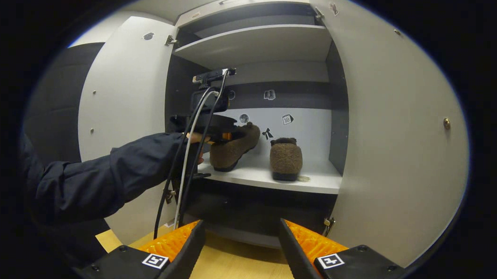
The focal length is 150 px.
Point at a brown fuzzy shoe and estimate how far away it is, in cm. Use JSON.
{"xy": [285, 153], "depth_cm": 30.5}
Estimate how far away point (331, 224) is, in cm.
25.9
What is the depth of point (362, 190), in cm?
16.4
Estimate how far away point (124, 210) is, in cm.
28.1
